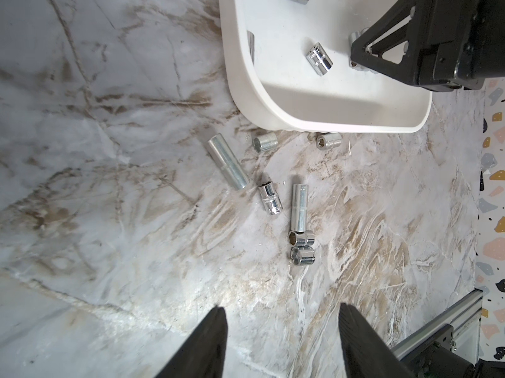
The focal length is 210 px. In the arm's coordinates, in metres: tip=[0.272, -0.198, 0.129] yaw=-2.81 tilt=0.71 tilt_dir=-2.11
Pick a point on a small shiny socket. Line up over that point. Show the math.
Small shiny socket: pixel (271, 201)
Spot straight below the gripper: (212, 253)
Error right in the image: about 0.052 m
Error up in the image: about 0.043 m
Image right, in the arm's axes = (cos(yaw), sin(yaw)) = (cos(-2.81), sin(-2.81)) = (-0.946, -0.326)
Image up, in the arm's axes = (-sin(yaw), cos(yaw)) = (0.326, -0.946)
Move = error right * image right + error up * image up = 0.052 * (-0.946, -0.326) + 0.043 * (0.326, -0.946) = (-0.035, -0.058) m
New position = tip + move = (0.272, -0.198) + (-0.035, -0.058) = (0.237, -0.256) m
Length of the move = sqrt((-0.035)^2 + (-0.058)^2) = 0.068 m
Lined up before the move (within 0.02 m)? 0.068 >= 0.02, so no
